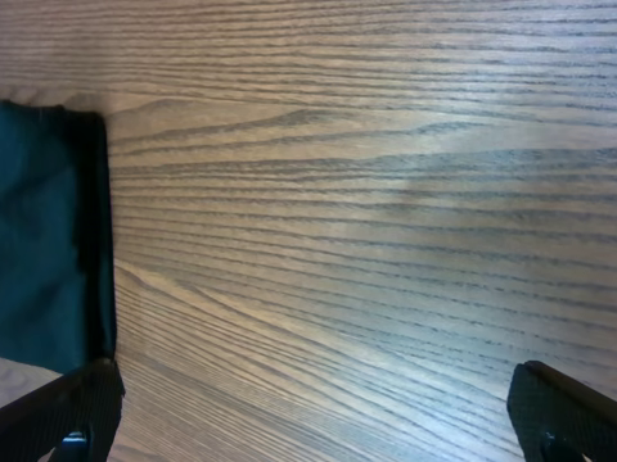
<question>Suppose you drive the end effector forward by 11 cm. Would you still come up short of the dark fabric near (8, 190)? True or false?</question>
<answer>True.</answer>
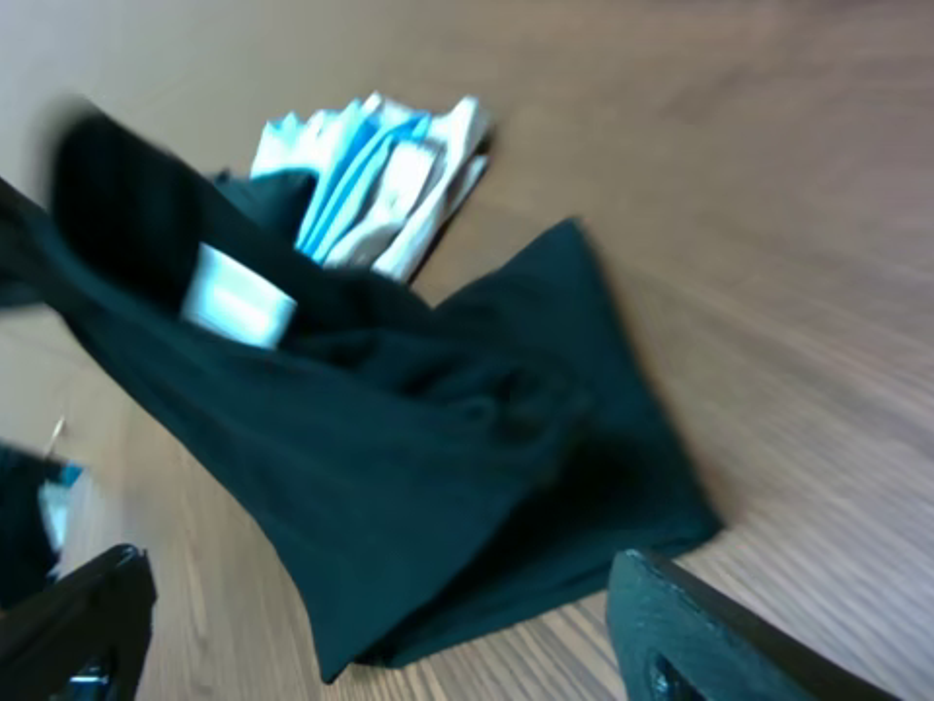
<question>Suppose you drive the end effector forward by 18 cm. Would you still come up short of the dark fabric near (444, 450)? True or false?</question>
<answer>False.</answer>
